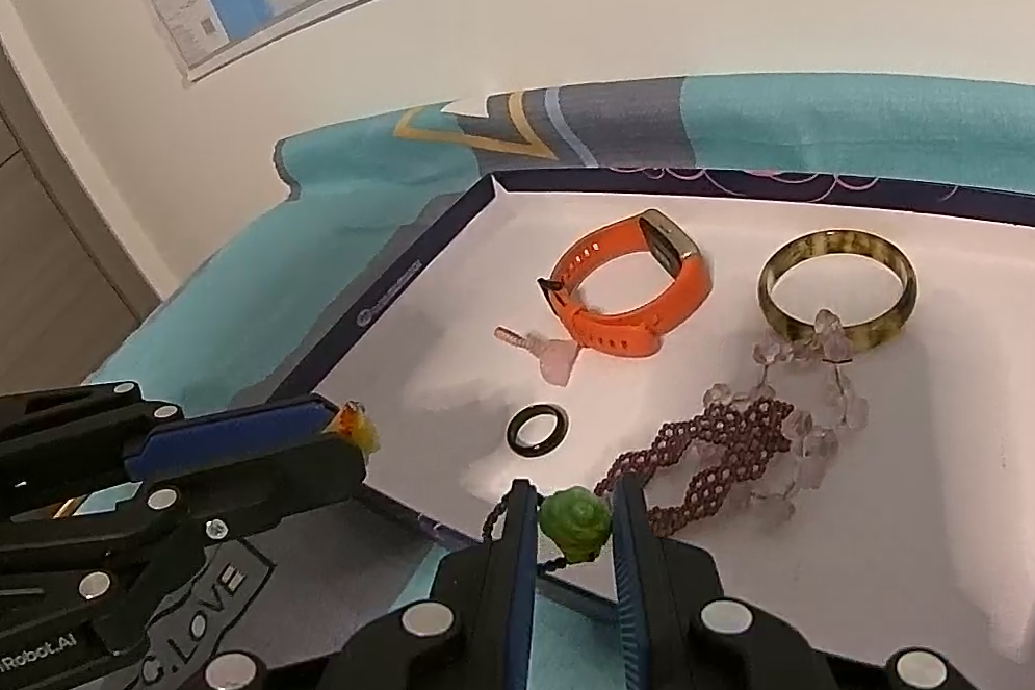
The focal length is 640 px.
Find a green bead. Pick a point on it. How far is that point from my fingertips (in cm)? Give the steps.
Where the fingertips would meet: pixel (576, 516), depth ≈ 12.9 cm
Green bead: pixel (574, 522), depth ≈ 12.5 cm
Forward = object depth - fingertip depth = 12.5 - 12.9 = -0.4 cm
Right of the fingertips ≈ 0.0 cm
Down from the fingertips ≈ 0.0 cm
Distance = √(forward² + right² + down²) = √((-0.4)² + 0.0² + 0.0²) = 0.4 cm
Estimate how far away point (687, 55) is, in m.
0.32
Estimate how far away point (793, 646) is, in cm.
7.1
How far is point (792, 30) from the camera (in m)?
0.28
